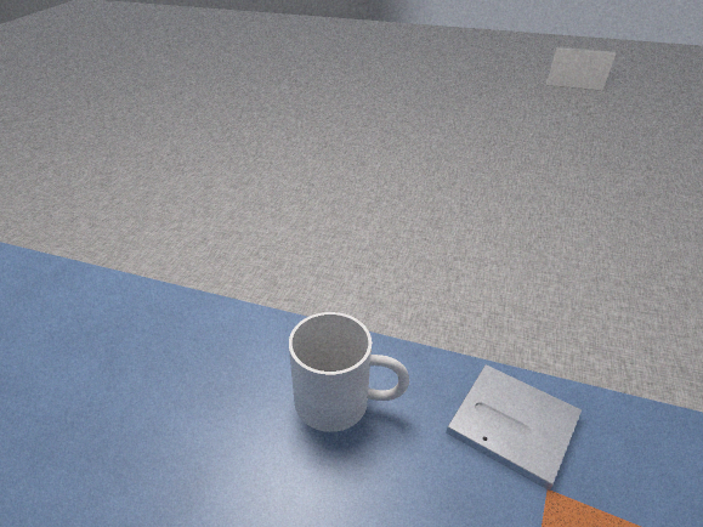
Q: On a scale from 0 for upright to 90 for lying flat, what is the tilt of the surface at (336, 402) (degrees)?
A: approximately 0°
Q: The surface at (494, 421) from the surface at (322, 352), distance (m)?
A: approximately 0.176 m
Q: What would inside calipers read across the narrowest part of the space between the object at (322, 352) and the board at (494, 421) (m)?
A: approximately 0.051 m
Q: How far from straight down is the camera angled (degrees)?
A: approximately 51°
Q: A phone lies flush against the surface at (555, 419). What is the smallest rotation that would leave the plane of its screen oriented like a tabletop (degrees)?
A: approximately 0°
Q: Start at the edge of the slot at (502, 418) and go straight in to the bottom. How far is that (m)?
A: approximately 0.004 m
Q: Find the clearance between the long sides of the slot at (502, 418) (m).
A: approximately 0.013 m
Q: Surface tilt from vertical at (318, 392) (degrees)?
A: approximately 0°
